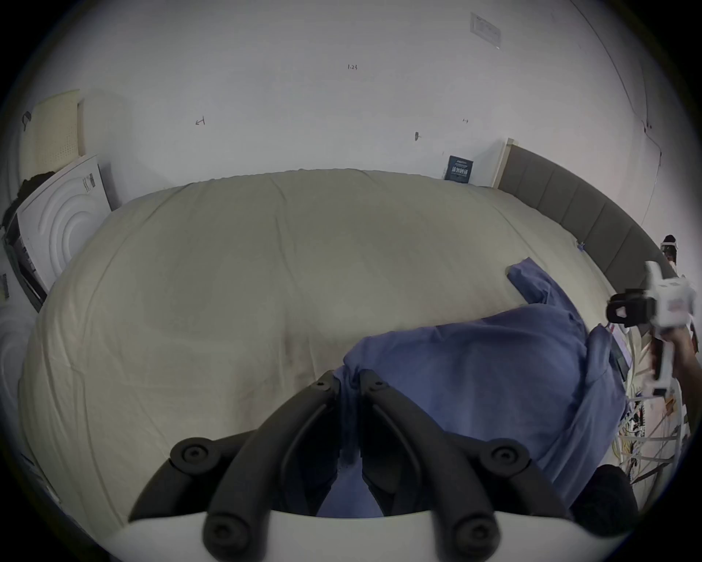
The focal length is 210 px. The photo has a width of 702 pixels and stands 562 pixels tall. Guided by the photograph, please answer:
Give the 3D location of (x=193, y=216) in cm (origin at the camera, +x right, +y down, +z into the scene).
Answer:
(-39.9, -16.7, 41.1)

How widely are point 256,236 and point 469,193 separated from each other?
2.674 feet

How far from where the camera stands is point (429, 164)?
2.977 feet

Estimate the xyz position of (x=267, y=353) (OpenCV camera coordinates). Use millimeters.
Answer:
(-88, 76, 199)

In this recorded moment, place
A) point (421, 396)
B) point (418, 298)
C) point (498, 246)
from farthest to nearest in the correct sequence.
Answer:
point (498, 246) > point (418, 298) > point (421, 396)

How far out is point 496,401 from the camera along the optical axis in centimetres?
15.0

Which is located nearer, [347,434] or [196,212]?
[347,434]

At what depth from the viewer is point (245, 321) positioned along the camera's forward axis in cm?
22.4

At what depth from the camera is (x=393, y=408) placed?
0.219 feet

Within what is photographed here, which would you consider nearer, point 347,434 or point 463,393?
point 347,434

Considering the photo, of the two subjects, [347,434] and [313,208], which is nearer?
[347,434]

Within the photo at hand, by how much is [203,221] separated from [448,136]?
1.110 metres

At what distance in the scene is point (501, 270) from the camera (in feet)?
1.149

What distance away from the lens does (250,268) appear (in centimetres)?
29.0

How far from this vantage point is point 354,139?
0.769 meters

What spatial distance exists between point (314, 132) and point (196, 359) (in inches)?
35.06

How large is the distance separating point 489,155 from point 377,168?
713 millimetres

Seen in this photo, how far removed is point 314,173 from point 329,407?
770mm

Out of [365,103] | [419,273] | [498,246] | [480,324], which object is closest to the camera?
[480,324]

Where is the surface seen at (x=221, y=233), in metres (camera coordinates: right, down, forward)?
(-0.257, -0.096, 0.355)

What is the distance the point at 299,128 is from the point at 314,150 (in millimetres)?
119

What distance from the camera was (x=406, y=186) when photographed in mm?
668

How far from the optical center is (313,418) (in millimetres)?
63
